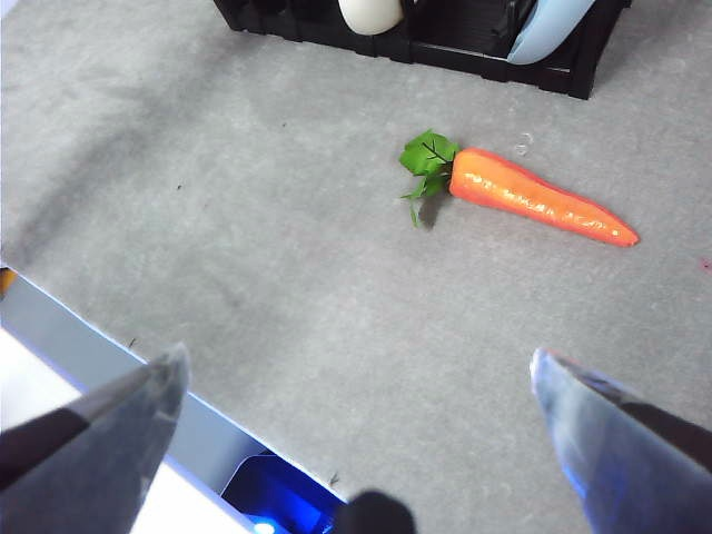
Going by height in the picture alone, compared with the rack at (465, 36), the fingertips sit lower.
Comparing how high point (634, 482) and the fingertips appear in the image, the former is lower.
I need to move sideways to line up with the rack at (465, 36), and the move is 3.7 in to the right.
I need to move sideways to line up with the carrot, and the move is 3.4 in to the right.
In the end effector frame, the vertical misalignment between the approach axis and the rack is 4.0 in up.
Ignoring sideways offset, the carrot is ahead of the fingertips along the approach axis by 10.1 in.
